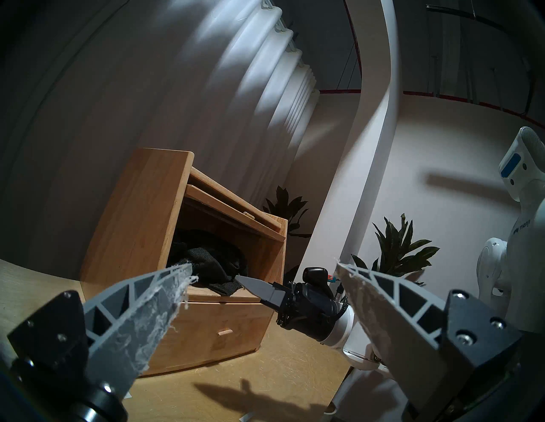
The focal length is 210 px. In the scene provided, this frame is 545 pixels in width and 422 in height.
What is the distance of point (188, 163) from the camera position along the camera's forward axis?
0.362 metres

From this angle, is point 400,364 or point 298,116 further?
point 298,116

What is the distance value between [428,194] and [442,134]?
626mm

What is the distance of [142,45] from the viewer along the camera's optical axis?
0.840 metres

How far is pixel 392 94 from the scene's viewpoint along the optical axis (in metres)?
1.438

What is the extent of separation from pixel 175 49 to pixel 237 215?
1126 mm

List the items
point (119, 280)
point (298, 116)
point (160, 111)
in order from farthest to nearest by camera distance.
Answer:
point (298, 116) > point (160, 111) > point (119, 280)

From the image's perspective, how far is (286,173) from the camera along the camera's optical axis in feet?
7.094

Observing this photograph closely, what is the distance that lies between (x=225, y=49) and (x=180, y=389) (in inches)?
65.21

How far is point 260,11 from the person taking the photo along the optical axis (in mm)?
1418

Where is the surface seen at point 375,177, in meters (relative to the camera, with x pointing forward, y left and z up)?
(1.488, -0.794, 0.237)

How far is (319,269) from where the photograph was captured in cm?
36.0

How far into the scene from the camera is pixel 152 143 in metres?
1.031

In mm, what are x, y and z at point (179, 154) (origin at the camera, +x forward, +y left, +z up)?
(380, 168, 105)

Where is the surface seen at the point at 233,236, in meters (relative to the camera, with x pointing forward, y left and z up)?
(0.743, 0.125, -0.098)

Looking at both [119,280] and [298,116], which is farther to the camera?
[298,116]

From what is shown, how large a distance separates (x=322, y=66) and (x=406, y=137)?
2.242 meters

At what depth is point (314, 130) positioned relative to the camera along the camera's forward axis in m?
2.329

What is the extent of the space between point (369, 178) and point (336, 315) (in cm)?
120.4

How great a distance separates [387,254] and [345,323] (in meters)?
1.138

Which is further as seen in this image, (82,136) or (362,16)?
(362,16)

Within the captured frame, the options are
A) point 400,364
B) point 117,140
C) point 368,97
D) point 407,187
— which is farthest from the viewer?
point 407,187

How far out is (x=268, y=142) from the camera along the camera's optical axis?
1.799m
